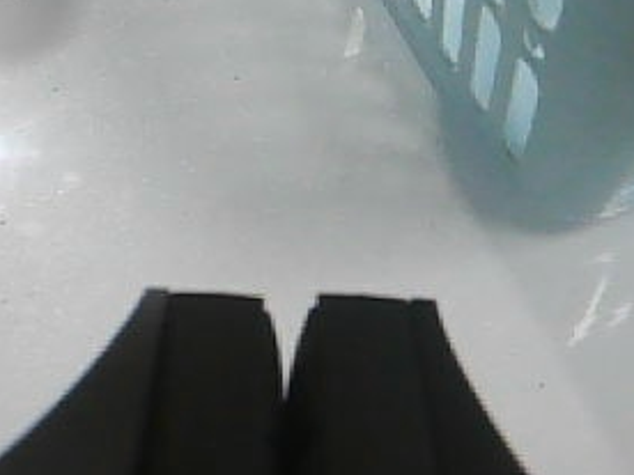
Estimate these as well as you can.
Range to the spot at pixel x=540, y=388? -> 34.1 centimeters
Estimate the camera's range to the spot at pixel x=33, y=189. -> 36.4 centimeters
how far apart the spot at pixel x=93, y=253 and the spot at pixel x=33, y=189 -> 3.1 centimeters
